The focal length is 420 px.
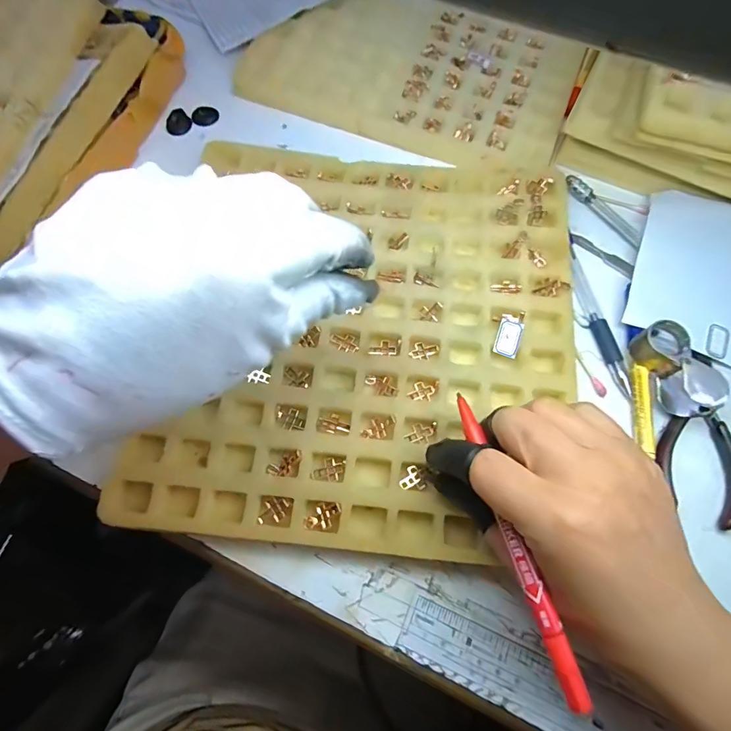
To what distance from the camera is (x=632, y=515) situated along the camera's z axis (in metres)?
0.169

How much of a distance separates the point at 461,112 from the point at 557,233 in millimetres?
128

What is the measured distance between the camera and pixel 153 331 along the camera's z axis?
0.117 metres

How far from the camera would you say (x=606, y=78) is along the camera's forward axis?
0.294 metres

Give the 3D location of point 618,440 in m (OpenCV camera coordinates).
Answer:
(0.115, 0.034, 0.192)

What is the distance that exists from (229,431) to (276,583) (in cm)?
8.6

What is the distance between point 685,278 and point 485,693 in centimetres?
29.1

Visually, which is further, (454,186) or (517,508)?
(454,186)

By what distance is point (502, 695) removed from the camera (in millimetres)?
212

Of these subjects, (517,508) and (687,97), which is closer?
(517,508)

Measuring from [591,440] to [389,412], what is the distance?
104 mm

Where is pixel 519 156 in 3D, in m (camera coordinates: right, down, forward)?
(0.114, -0.155, 0.314)

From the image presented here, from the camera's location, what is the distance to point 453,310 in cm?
27.4

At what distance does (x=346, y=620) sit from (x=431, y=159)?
30.6 cm

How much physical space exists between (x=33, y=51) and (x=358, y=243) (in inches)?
11.81

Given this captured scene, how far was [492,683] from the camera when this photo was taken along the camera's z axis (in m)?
0.214

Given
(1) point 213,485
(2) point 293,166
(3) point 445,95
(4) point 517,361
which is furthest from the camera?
(3) point 445,95

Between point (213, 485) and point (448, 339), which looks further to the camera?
point (448, 339)

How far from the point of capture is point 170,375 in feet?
0.413

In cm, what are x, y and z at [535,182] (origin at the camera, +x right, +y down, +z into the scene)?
(11.9, -12.9, 29.8)

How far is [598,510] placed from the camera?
16.5 cm

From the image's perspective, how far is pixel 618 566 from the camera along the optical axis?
0.528 feet

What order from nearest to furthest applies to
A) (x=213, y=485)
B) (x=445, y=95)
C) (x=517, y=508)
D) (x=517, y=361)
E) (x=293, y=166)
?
(x=517, y=508), (x=213, y=485), (x=517, y=361), (x=293, y=166), (x=445, y=95)
